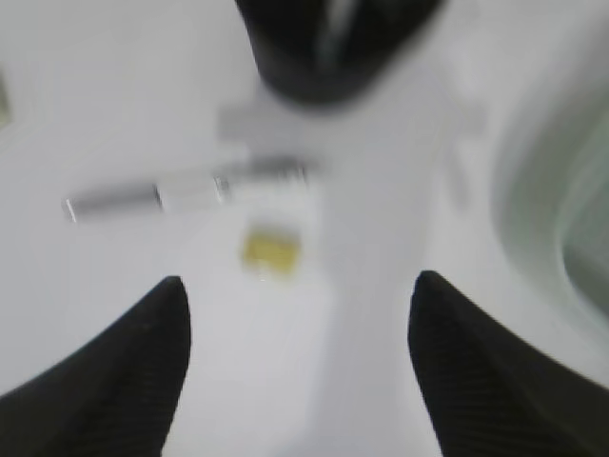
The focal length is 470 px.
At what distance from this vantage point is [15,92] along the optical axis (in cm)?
26.0

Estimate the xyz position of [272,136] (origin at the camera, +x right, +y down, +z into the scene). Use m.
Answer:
(-0.019, -0.042, 0.265)

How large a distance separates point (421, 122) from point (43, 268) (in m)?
0.229

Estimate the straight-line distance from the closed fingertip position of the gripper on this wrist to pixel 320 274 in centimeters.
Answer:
15.0

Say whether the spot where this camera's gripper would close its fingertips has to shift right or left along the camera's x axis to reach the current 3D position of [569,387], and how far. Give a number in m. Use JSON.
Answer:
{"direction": "right", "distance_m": 0.041}

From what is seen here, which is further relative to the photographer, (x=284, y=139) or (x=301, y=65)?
(x=284, y=139)

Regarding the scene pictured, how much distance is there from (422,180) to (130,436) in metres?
0.218

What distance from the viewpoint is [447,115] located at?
268 millimetres

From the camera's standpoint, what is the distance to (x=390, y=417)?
0.911ft

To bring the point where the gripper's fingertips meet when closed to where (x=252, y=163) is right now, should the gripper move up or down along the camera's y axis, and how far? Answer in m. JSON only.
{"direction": "up", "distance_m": 0.053}

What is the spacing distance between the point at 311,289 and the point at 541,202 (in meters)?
0.144

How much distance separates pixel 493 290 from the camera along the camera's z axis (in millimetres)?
275

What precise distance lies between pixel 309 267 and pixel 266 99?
99mm

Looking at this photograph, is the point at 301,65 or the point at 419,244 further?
the point at 419,244

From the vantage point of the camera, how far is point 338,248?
0.270 metres

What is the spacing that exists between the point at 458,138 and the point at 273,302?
0.142 metres

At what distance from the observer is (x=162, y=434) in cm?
10.1

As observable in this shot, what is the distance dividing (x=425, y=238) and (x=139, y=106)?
0.179 metres

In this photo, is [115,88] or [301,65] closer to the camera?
[301,65]

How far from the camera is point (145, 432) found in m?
0.091

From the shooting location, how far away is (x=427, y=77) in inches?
10.51

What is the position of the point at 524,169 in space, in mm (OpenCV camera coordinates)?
(126, -24, 272)

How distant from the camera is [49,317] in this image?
0.267 m

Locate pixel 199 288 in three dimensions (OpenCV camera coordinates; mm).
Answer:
(-62, 44, 268)

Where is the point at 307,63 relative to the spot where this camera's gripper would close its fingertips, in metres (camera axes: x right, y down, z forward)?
(0.002, -0.081, 0.056)
